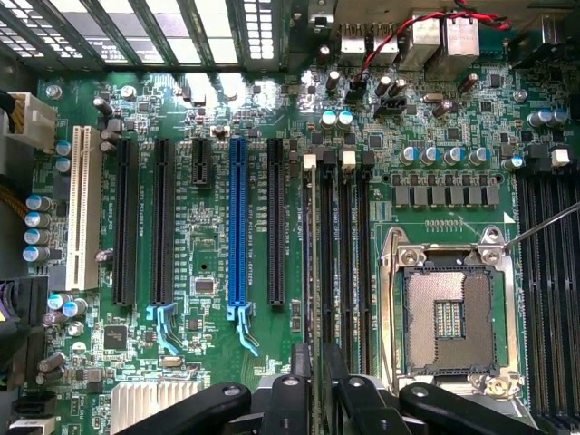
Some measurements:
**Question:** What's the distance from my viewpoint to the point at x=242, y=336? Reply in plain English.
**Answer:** Around 18.0cm.

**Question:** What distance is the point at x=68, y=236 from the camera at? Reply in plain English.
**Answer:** About 18.2cm.

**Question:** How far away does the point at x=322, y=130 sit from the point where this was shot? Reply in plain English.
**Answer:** 20.6cm.

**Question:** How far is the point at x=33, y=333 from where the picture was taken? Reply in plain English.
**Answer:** The camera is 18.1cm from the point at x=33, y=333.

